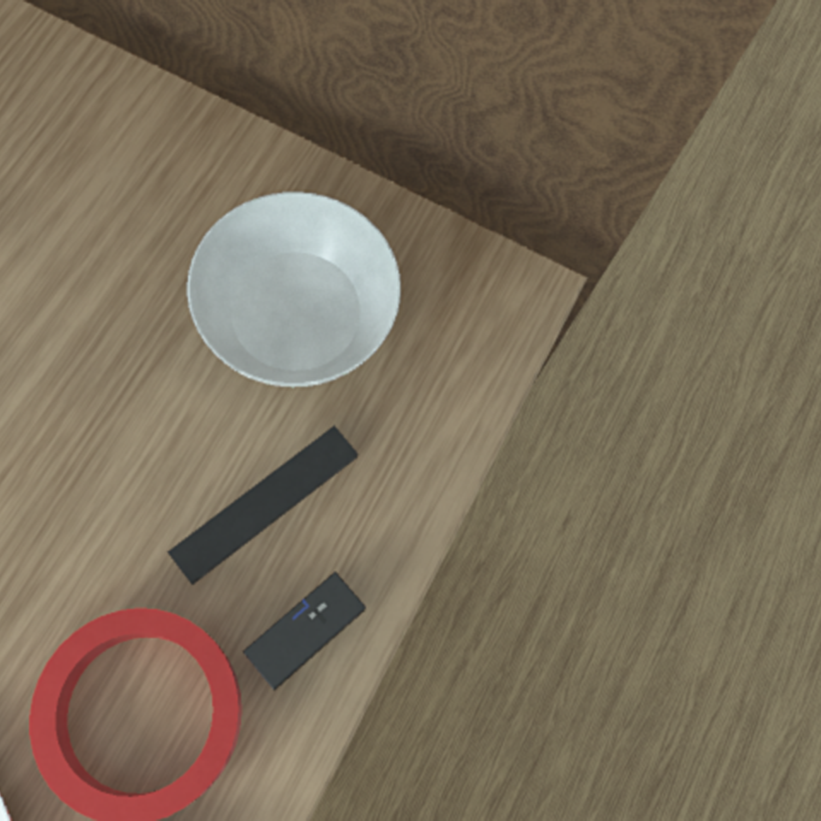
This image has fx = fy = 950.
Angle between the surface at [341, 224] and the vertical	28 degrees
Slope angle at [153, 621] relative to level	0 degrees
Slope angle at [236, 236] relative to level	59 degrees
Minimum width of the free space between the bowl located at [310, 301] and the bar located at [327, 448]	0.026 meters
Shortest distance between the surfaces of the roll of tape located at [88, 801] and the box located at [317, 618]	0.008 meters
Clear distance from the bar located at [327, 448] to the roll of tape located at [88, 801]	0.018 meters
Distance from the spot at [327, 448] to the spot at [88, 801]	0.212 meters
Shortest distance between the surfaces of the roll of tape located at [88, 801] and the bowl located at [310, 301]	0.128 meters
